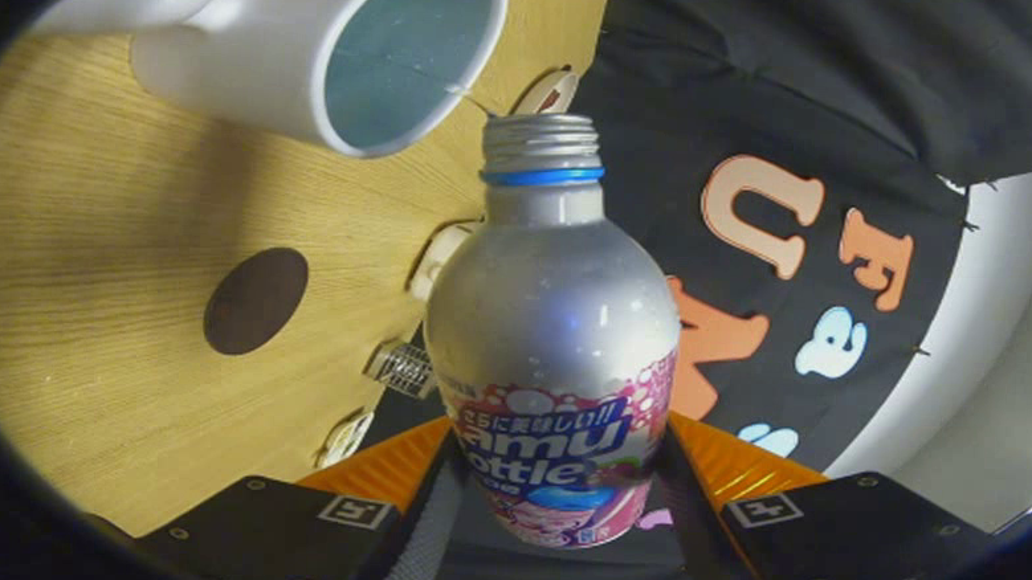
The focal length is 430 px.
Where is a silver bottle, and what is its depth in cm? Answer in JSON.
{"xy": [554, 317], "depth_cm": 8.7}
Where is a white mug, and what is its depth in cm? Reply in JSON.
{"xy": [318, 43], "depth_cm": 6.7}
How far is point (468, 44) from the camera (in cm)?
13.9
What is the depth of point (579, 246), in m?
0.095
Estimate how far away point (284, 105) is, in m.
0.081
